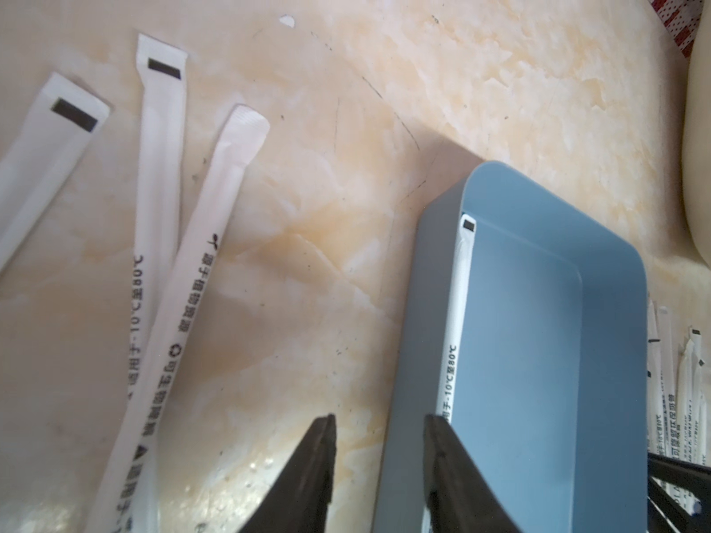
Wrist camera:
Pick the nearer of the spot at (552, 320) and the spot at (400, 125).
The spot at (400, 125) is closer.
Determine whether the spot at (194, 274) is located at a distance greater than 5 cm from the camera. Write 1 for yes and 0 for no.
1
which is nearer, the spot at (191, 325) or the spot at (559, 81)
The spot at (191, 325) is in front.
